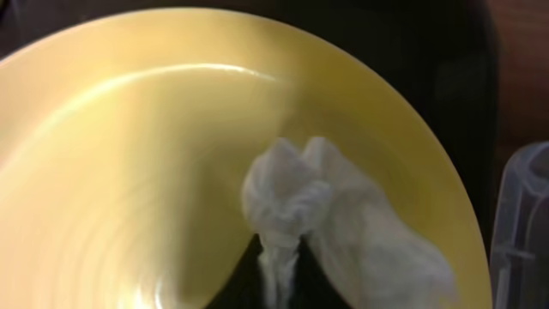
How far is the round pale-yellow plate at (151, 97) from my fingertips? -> 6.9 centimetres
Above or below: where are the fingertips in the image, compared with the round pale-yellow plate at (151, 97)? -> below
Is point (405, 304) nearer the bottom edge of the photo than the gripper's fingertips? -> yes
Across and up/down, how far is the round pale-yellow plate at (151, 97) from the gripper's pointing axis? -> left by 4.2 centimetres; up by 4.8 centimetres
